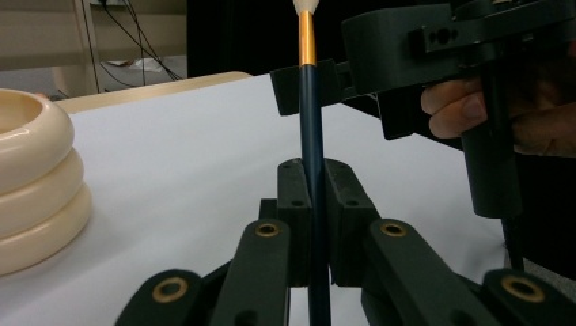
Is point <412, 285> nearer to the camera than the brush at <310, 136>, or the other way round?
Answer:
Point <412, 285> is the nearer one.
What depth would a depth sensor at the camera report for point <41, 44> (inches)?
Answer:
Its depth is about 49.7 in.
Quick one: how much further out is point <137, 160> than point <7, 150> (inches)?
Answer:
My estimate is 6.5 in.
